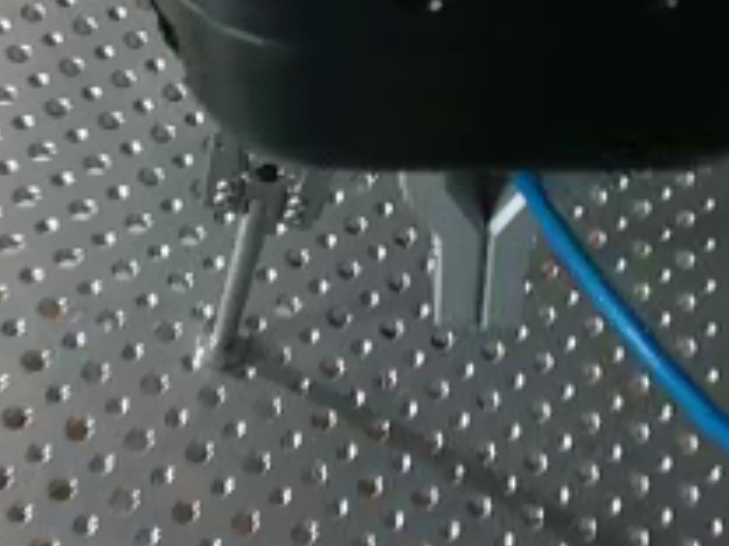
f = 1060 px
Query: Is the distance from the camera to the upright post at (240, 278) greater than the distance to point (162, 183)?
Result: no
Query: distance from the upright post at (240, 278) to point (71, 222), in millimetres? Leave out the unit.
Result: 94
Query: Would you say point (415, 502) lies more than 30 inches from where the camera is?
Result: no
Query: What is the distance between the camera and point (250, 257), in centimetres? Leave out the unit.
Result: 31.4
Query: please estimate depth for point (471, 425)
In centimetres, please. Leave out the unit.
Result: 38.8
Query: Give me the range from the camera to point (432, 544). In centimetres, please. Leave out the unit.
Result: 36.7
